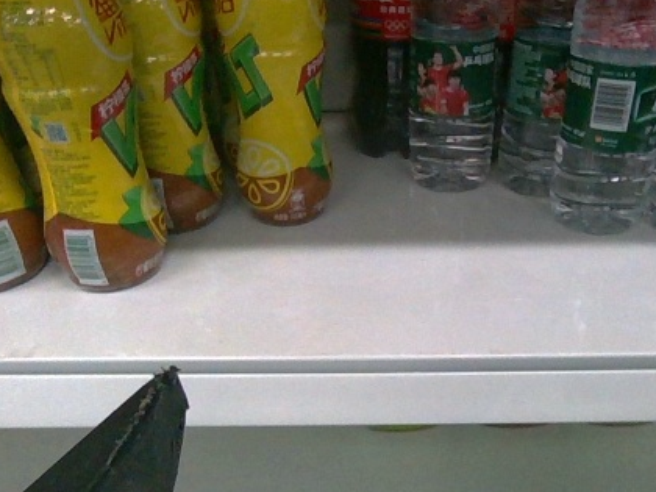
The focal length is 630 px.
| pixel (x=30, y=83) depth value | 0.31 m. |
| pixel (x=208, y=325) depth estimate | 0.35 m. |
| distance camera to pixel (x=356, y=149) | 0.56 m. |
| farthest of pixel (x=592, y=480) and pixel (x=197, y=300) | Pixel (x=592, y=480). |
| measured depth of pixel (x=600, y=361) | 0.31 m. |
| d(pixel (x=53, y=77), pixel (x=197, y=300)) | 0.14 m. |
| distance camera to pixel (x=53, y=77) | 0.31 m. |
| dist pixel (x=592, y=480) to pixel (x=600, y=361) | 0.29 m. |
